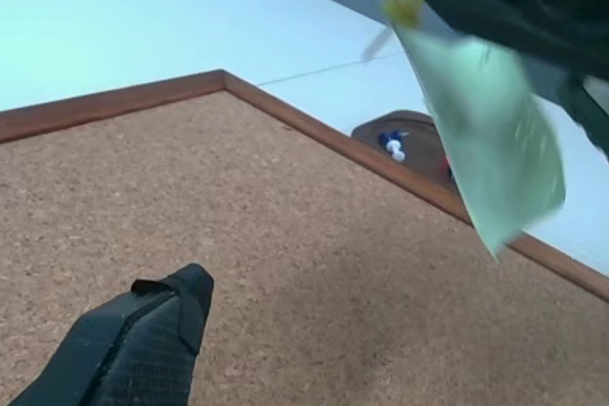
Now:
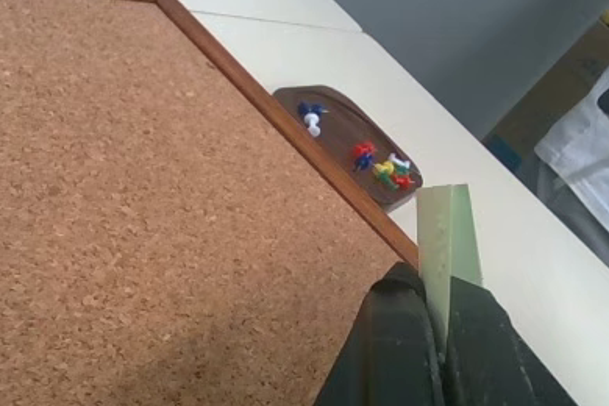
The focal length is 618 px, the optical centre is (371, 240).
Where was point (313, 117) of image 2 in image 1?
[394, 144]
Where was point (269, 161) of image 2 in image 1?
[363, 198]
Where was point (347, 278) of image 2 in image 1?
[466, 287]
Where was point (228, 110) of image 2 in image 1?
[313, 163]
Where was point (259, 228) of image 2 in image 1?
[369, 263]
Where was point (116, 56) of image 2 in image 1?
[202, 149]
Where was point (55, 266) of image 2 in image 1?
hidden
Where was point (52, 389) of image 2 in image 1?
out of view
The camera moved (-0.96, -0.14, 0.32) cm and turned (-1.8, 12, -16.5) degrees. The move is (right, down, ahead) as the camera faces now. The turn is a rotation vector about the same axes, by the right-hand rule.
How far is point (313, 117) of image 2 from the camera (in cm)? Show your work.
In image 1: (394, 144)
Lens distortion: small
Corrected for the turn = (394, 144) rotated by (1.8, -12, 16.5) degrees = (295, 115)
Parallax in x = 295 - 313 = -18 px
Pixels from centre = 295 - 371 = -76 px
Depth = (focal length × move right - pixels from centre × move ahead) / parallax = (618 × (-0.96) - (-76) × 0.32) / (-18) = (-593.28 - (-24.32)) / (-18) = -568.96 / (-18) = 31.6 cm
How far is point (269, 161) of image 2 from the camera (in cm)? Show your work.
In image 1: (363, 198)
Lens distortion: small
Corrected for the turn = (363, 198) rotated by (1.8, -12, 16.5) degrees = (248, 158)
Parallax in x = 248 - 269 = -21 px
Pixels from centre = 248 - 371 = -123 px
Depth = (focal length × move right - pixels from centre × move ahead) / parallax = (618 × (-0.96) - (-123) × 0.32) / (-21) = (-593.28 - (-39.36)) / (-21) = -553.92 / (-21) = 26.4 cm
